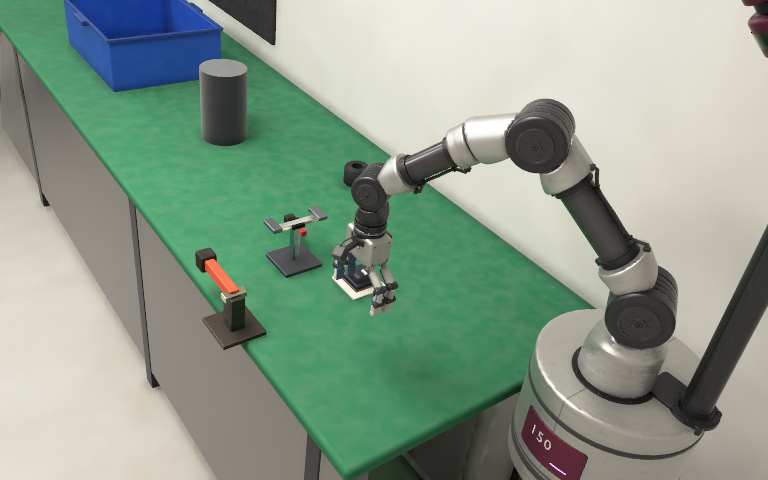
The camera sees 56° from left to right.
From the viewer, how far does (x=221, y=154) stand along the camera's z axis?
91.57 inches

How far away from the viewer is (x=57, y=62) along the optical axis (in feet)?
9.098

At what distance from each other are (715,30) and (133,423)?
6.894 feet

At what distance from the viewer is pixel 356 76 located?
2.489 meters

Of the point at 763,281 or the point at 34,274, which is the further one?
the point at 34,274

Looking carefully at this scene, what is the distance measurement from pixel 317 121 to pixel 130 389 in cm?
116.8

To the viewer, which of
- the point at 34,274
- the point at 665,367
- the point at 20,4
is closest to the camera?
the point at 665,367

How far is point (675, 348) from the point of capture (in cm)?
143.6

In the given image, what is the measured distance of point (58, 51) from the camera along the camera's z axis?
2.861 meters

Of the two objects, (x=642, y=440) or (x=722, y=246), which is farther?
(x=722, y=246)

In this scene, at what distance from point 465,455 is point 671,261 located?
0.863 m

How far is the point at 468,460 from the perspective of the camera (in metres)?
2.147

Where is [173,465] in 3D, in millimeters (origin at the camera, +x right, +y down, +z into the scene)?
(-681, 730, 2342)

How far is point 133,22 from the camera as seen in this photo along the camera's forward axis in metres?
3.041

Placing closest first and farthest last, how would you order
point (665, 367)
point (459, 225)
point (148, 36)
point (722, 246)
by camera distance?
point (665, 367)
point (722, 246)
point (459, 225)
point (148, 36)

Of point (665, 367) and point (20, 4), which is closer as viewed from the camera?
point (665, 367)

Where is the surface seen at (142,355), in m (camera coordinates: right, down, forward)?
(-0.868, 0.415, 2.601)

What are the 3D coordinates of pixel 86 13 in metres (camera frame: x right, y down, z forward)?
(-1.196, -0.911, 2.910)

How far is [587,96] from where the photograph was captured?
67.90 inches

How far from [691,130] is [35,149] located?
9.231 ft

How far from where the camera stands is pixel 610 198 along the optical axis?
5.736 feet

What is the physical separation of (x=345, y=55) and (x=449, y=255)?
0.908 meters

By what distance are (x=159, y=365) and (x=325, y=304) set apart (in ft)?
3.090
